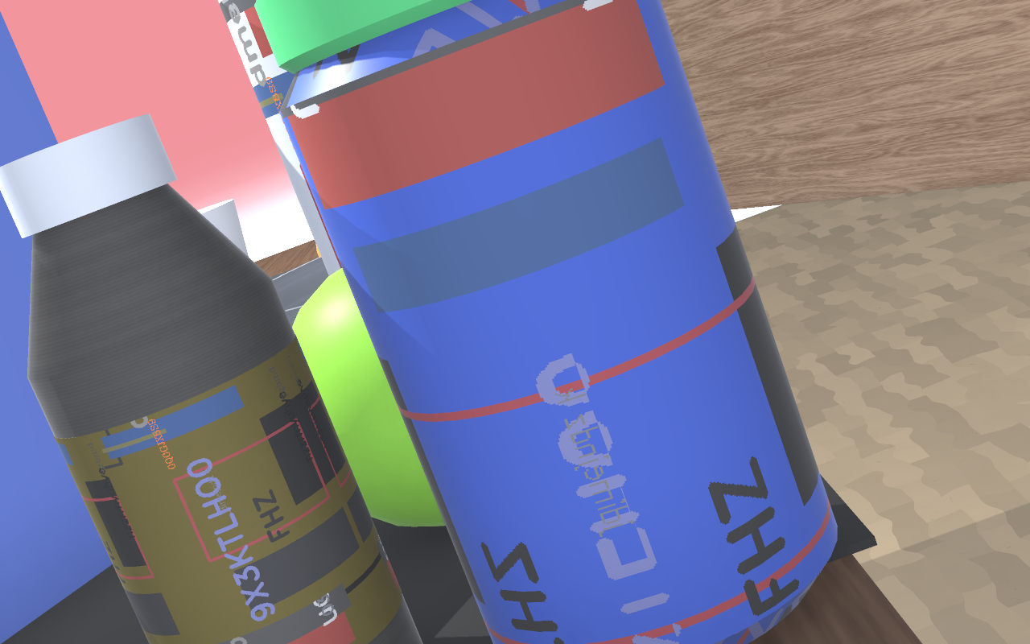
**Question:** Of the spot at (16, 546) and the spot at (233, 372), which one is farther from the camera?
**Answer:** The spot at (16, 546).

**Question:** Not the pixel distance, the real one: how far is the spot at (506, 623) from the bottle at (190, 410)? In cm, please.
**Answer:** Roughly 6.7 cm.

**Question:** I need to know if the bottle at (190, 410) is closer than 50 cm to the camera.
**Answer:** Yep.

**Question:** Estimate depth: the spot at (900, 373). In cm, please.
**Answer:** Roughly 273.0 cm.

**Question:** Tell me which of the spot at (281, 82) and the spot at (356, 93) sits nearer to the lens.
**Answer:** The spot at (356, 93).

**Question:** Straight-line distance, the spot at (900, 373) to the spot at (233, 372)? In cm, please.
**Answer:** Roughly 263.9 cm.

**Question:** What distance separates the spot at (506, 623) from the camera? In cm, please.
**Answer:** Roughly 23.3 cm.

